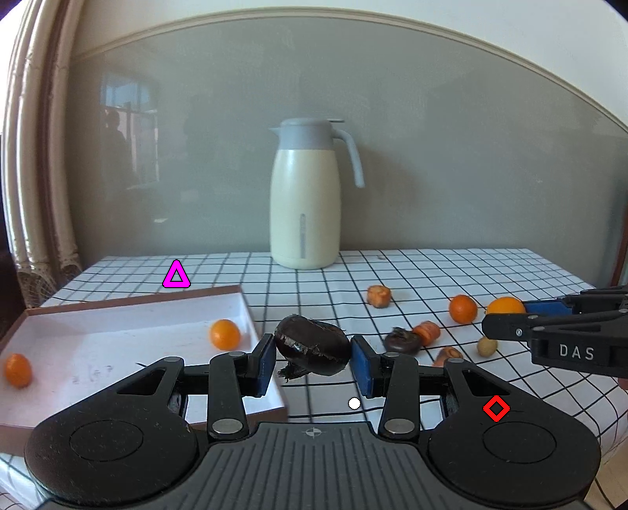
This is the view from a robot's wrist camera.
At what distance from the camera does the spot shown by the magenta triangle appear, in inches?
Around 20.4 inches.
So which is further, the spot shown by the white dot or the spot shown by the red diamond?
The spot shown by the white dot.
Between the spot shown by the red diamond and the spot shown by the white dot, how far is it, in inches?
Around 8.2 inches.
